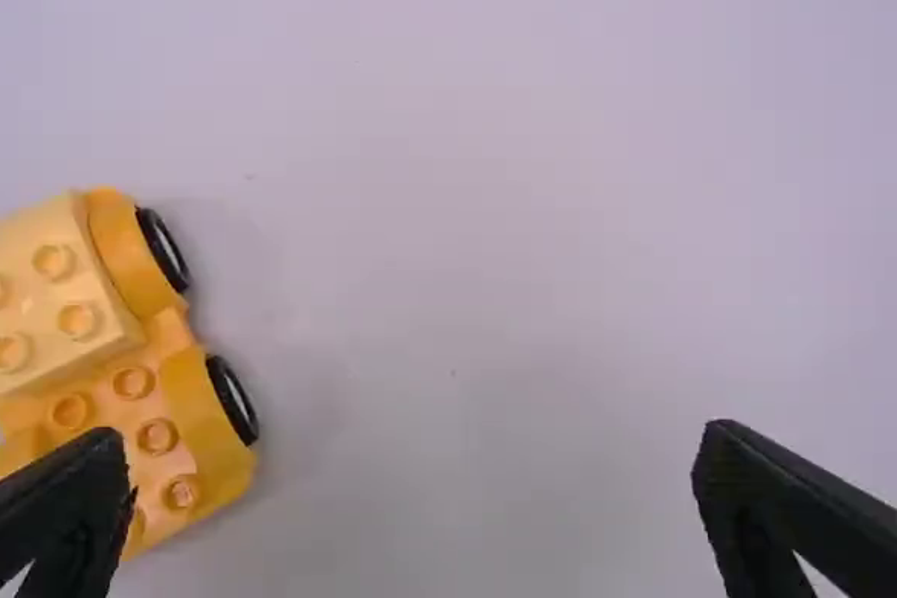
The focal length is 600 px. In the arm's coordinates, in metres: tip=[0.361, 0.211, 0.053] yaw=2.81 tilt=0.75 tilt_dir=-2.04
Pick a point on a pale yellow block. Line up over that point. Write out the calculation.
Pale yellow block: at (45, 295)
Spot straight below the gripper: (378, 439)
Offset right in the picture ≈ -0.084 m
Offset up in the picture ≈ 0.035 m
Picture right, in the arm's axes = (cos(yaw), sin(yaw)) = (cos(2.81), sin(2.81)) = (-0.946, 0.326)
Picture up, in the arm's axes = (-sin(yaw), cos(yaw)) = (-0.326, -0.946)
Move = offset right × picture right + offset up × picture up = -0.084 × (-0.946, 0.326) + 0.035 × (-0.326, -0.946) = (0.068, -0.060) m
Goal = tip + move = (0.361, 0.211) + (0.068, -0.060) = (0.429, 0.151) m
Length of the move = √(0.068² + (-0.060)²) = 0.091 m
Lined up already (within 0.02 m)? 0.091 ≥ 0.02, so no
